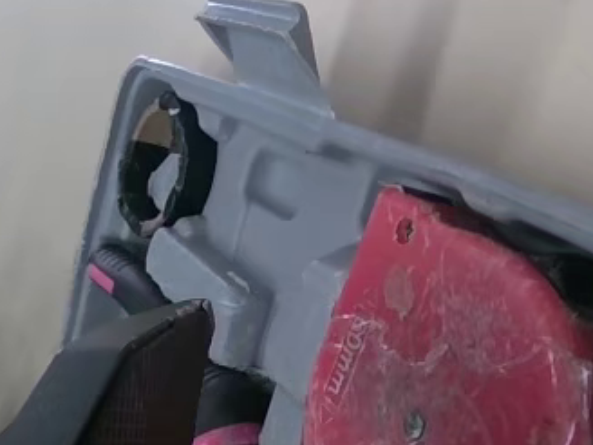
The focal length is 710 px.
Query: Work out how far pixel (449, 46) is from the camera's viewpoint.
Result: 14.4 cm
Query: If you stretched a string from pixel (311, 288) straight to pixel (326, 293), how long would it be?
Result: 0.6 cm
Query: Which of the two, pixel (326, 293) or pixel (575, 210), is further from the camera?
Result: pixel (326, 293)
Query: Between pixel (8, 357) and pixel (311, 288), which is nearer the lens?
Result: pixel (311, 288)
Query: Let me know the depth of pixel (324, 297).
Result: 13.7 cm
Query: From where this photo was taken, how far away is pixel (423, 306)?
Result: 10.6 cm
